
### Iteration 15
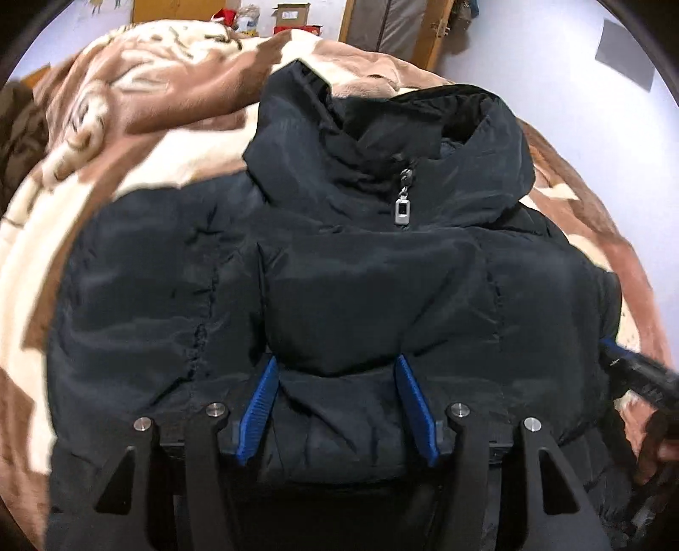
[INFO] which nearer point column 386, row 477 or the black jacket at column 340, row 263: point column 386, row 477
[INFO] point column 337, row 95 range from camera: 14 inches
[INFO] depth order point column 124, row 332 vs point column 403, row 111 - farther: point column 403, row 111
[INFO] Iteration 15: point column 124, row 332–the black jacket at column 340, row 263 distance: 4 inches
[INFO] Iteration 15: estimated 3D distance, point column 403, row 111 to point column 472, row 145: 3 inches

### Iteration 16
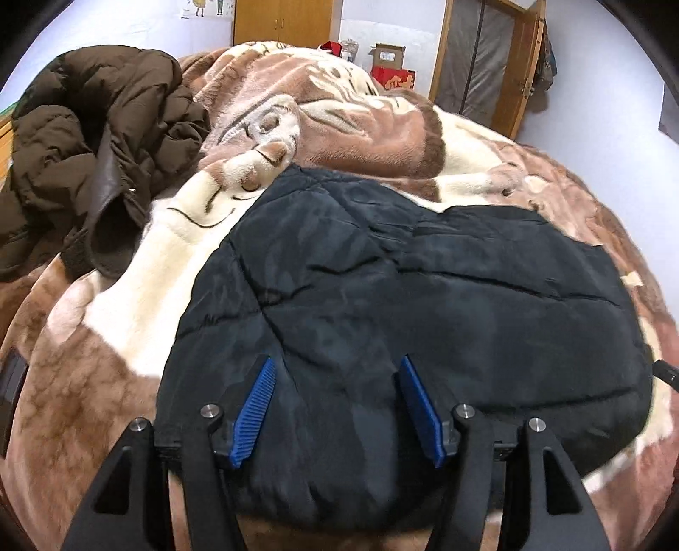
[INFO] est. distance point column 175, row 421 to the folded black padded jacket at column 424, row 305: 5 inches
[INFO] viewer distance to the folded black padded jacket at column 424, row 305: 5 inches
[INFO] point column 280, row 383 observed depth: 4 inches
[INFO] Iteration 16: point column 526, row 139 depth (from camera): 66 inches
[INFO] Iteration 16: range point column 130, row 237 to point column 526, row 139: 114 inches
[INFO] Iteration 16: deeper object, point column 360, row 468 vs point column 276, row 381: point column 276, row 381
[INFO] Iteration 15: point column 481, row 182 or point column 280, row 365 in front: point column 280, row 365
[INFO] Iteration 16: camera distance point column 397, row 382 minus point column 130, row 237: -5 inches
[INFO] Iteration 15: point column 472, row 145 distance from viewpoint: 7 inches
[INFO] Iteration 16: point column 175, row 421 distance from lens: 4 inches
